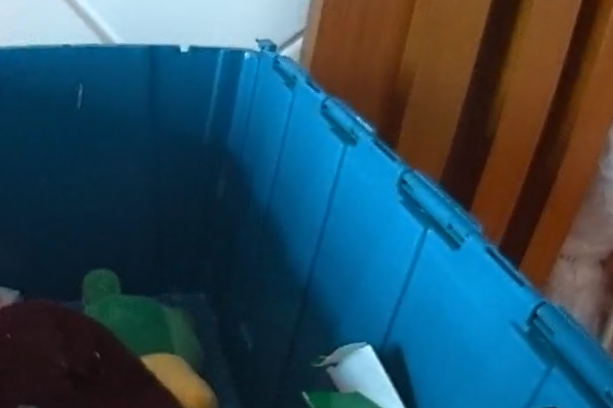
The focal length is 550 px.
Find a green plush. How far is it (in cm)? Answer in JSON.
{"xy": [147, 327], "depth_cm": 45.7}
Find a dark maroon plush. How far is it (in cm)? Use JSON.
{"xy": [42, 355], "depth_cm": 26.6}
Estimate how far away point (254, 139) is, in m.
0.497
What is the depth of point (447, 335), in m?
0.252
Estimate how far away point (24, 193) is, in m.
0.512
